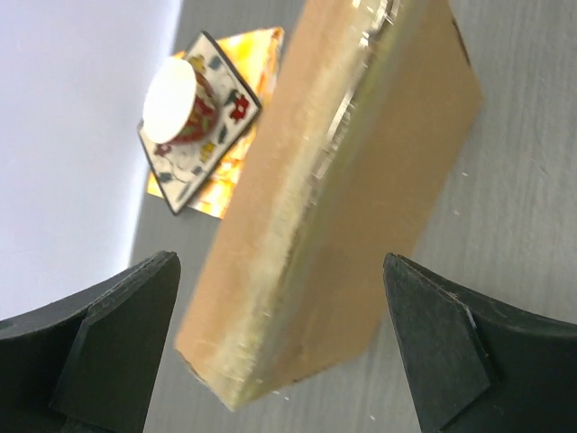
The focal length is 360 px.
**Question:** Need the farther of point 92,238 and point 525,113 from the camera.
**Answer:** point 92,238

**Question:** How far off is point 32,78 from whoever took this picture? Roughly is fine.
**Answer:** approx. 52 cm

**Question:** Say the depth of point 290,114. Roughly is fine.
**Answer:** approx. 20 cm

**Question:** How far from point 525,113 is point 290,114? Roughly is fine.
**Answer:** approx. 21 cm

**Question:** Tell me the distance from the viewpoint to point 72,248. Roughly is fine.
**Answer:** approx. 59 cm

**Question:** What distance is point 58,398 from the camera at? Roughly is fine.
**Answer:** approx. 7 cm

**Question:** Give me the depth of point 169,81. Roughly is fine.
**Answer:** approx. 48 cm

